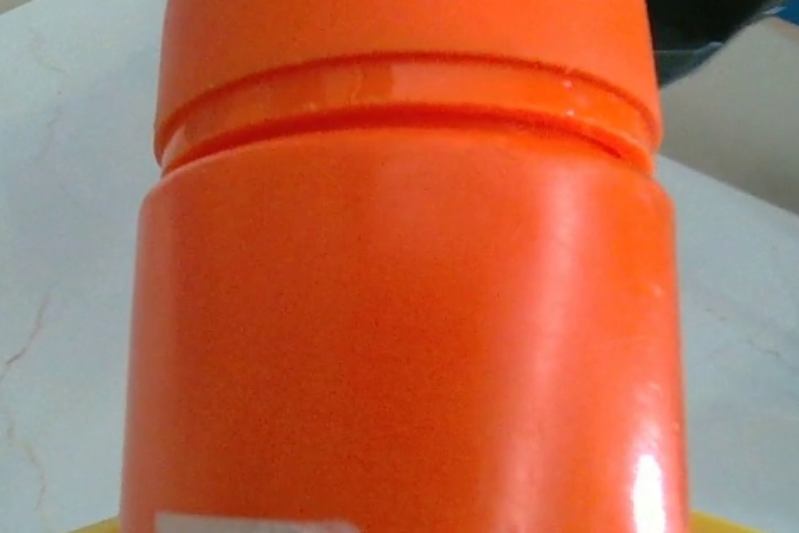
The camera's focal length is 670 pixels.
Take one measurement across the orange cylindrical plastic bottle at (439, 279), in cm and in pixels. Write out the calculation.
True size ≈ 5.0 cm
Endpoints: (137, 279), (675, 279)
Size in pixels = 675 − 137 = 538 px
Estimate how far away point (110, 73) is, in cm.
49.6
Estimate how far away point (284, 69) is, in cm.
5.5
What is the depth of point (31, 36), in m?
0.50
